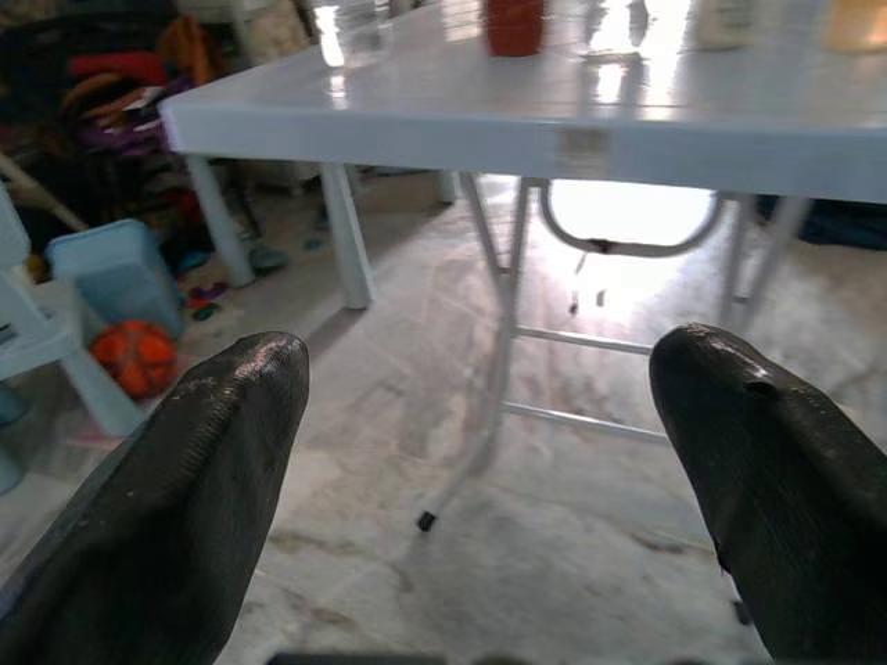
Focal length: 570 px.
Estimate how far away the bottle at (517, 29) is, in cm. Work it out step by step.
Physical size ≈ 5.2 cm
Opposite edges: (485, 29), (542, 29)
Size in the image = 542 - 485 = 57 px
Distance from the camera = focal length · physical size / size in the image = 570 · 5.2 / 57 = 52.0 cm
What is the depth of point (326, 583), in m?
0.930
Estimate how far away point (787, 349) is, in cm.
125.8
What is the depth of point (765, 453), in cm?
7.0
